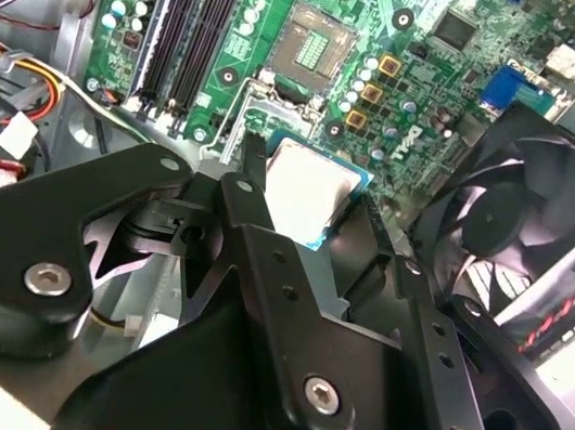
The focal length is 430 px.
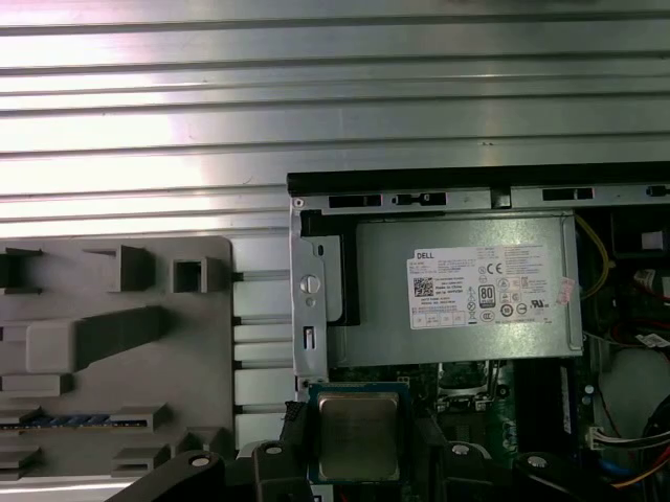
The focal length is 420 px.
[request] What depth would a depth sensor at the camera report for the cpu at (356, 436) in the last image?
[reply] 14.8 cm
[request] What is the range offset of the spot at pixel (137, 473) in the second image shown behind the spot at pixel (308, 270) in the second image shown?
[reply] 13.0 cm
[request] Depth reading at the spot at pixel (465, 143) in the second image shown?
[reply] 38.8 cm
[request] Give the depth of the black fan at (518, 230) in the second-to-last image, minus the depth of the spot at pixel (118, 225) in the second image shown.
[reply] -19.5 cm
